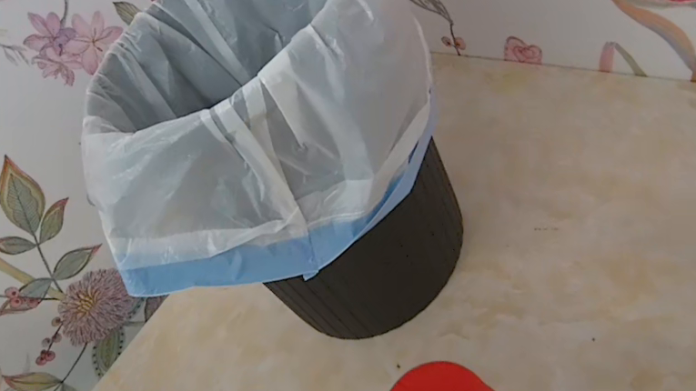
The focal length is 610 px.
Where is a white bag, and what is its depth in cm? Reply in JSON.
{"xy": [261, 93], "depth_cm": 34.3}
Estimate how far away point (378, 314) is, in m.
0.506
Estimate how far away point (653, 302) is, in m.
0.432
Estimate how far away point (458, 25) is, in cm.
68.6
